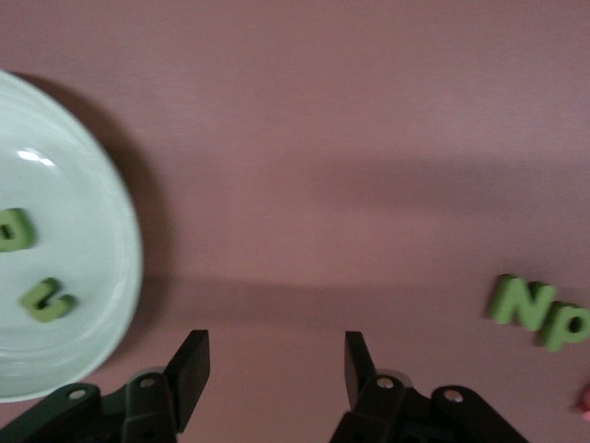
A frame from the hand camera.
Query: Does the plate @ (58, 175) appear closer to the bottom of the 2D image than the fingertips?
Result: no
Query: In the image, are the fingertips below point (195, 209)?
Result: yes
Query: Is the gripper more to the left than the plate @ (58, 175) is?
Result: no
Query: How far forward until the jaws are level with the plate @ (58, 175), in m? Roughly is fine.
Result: 0.05 m
